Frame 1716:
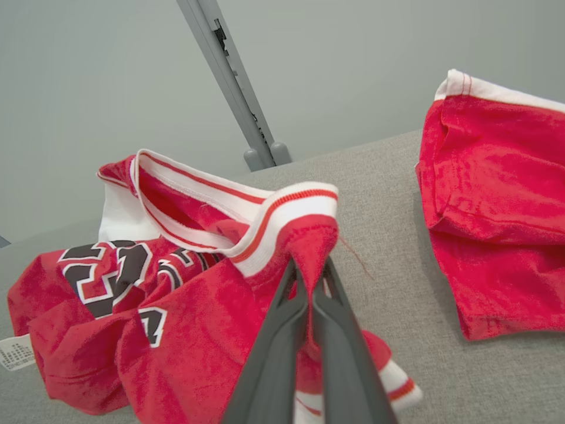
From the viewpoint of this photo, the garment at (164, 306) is 15.4 cm away.
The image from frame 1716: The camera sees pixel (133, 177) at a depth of 18.8 cm.
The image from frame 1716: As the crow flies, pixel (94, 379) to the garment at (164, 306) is 8.2 cm.
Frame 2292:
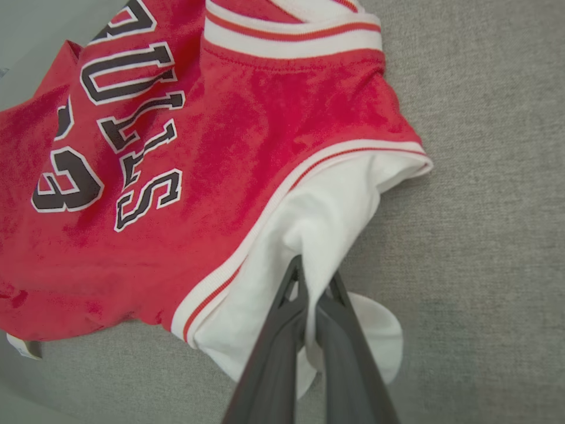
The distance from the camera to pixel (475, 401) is 10.7 cm.
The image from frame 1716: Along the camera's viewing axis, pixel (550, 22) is 47.5 cm out.
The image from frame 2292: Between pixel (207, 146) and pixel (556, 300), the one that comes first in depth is pixel (556, 300).
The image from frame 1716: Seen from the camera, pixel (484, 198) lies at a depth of 16.2 cm.
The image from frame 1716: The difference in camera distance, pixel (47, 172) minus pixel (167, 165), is 61.5 cm.
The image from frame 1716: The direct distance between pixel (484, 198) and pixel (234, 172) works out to 65.5 cm.
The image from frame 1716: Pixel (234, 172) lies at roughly 76.4 cm from the camera.
